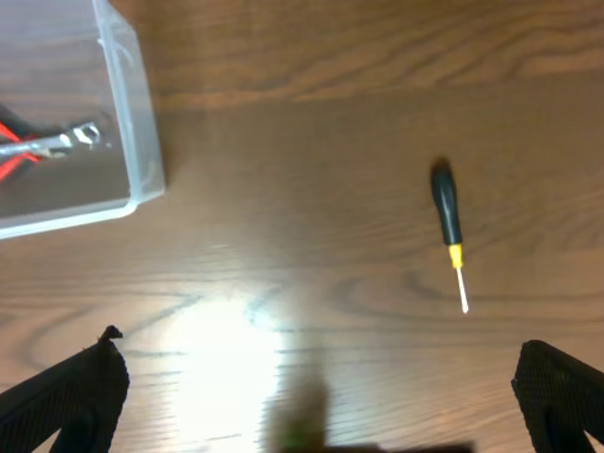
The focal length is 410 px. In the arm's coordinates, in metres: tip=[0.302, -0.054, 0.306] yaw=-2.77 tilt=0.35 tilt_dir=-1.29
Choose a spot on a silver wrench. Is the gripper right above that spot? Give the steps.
Silver wrench: pixel (48, 146)
Where the gripper would land: (309, 234)
Error right in the image ~ -0.252 m
Error up in the image ~ 0.086 m
Image right, in the arm's axes = (cos(yaw), sin(yaw)) = (cos(-2.77), sin(-2.77)) = (-0.932, -0.363)
Image up, in the arm's axes = (-sin(yaw), cos(yaw)) = (0.363, -0.932)
Move = error right * image right + error up * image up = -0.252 * (-0.932, -0.363) + 0.086 * (0.363, -0.932) = (0.266, 0.011) m
Target = tip + move = (0.302, -0.054) + (0.266, 0.011) = (0.568, -0.043) m
Distance to move = sqrt(0.266**2 + 0.011**2) = 0.266 m
Lined up (within 0.02 m)? 0.266 >= 0.02, so no
